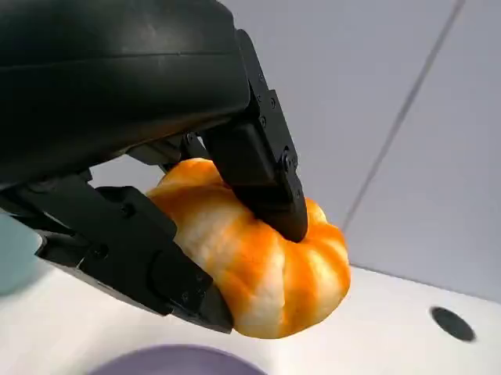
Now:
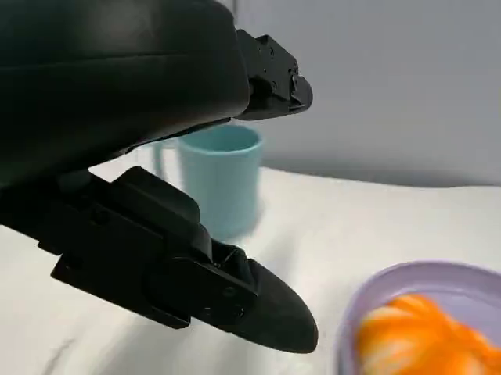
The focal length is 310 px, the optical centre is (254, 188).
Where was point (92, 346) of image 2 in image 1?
out of view
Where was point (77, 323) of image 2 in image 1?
out of view
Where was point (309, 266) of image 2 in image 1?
[73, 338]
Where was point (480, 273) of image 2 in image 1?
[229, 358]
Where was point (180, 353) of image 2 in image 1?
out of view
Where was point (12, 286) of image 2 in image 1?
out of view
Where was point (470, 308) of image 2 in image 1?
out of view
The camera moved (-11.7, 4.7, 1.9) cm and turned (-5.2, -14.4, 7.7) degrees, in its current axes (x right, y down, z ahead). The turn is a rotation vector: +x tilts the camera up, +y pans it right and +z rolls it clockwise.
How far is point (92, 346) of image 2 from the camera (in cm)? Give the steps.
Match in image 1: out of view, so can't triangulate
Estimated depth ≈ 21.0 cm
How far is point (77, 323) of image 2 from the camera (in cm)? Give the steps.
Match in image 1: out of view, so can't triangulate
Estimated depth ≈ 22.5 cm
